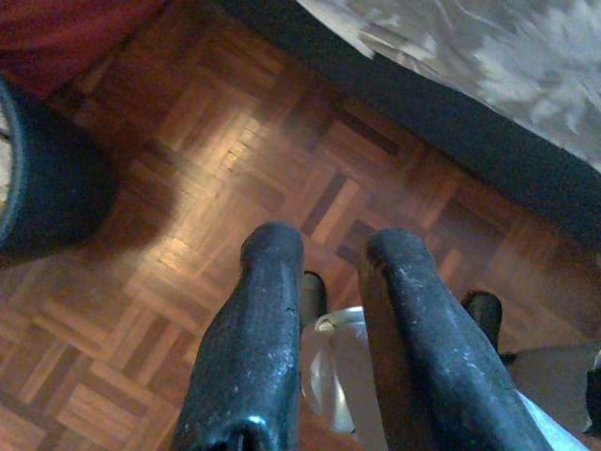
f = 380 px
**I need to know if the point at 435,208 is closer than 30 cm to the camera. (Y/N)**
N

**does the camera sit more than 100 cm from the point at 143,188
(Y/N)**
N

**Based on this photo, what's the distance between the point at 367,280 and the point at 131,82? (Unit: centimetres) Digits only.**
67.4

